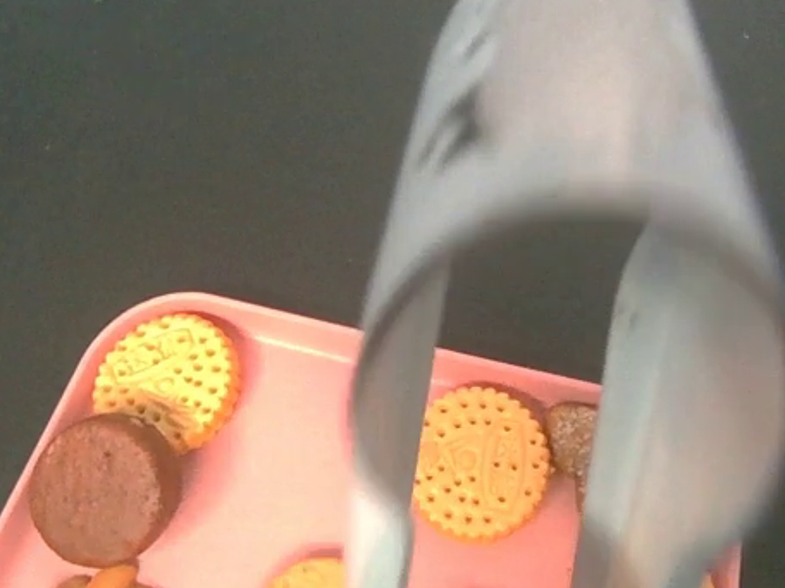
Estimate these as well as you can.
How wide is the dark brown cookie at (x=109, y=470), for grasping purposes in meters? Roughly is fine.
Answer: 0.04
